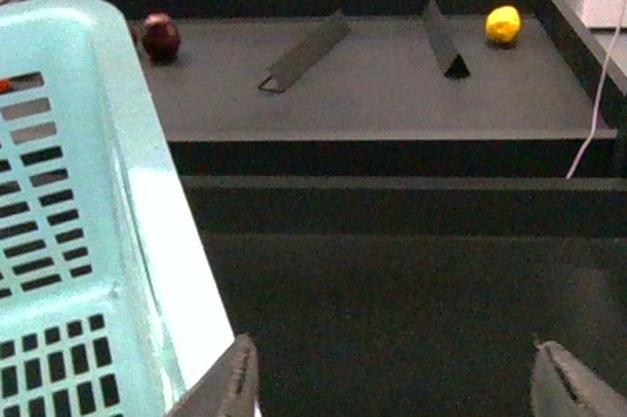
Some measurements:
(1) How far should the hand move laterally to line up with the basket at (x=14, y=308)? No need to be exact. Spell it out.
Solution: left by twenty-one centimetres
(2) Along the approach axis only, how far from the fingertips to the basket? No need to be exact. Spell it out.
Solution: twenty-four centimetres
